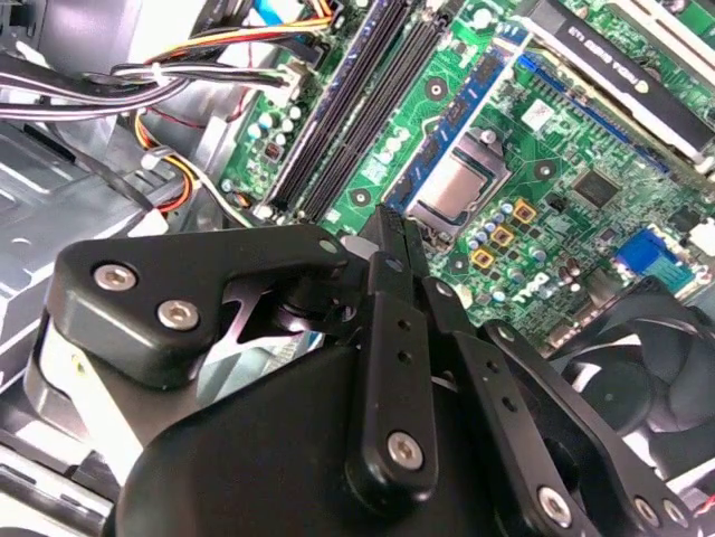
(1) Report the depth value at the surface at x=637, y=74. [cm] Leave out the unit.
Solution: 15.7
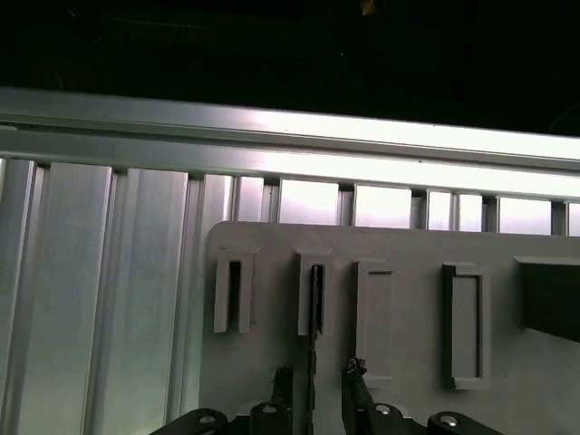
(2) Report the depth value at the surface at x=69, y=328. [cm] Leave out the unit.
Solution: 17.7
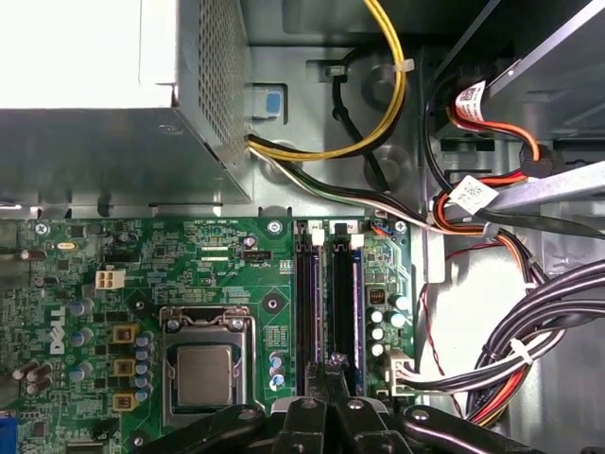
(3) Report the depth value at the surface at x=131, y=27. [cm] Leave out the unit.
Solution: 7.6
